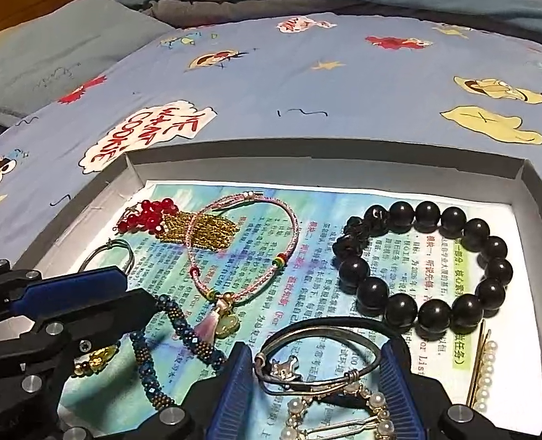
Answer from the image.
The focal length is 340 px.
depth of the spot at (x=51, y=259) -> 204 mm
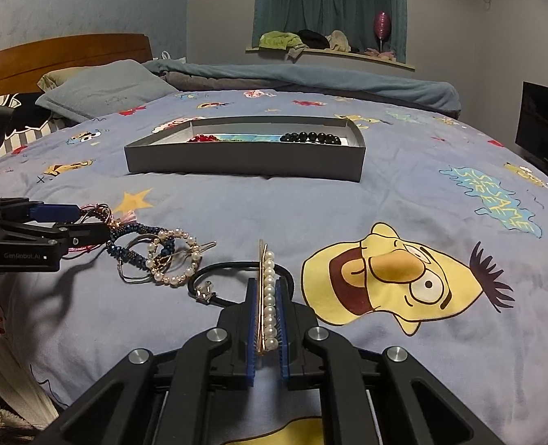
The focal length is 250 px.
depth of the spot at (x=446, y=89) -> 935 mm
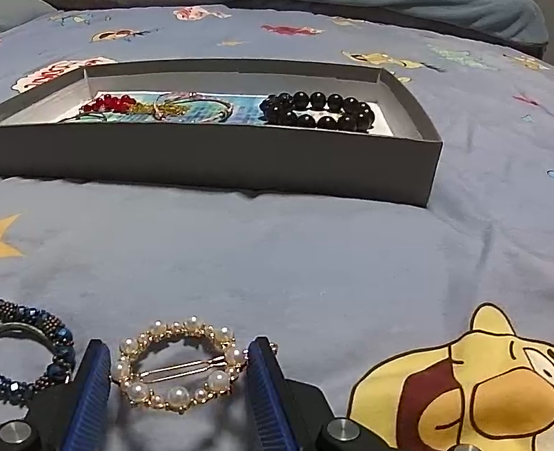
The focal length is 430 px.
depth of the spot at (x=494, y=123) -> 370 mm
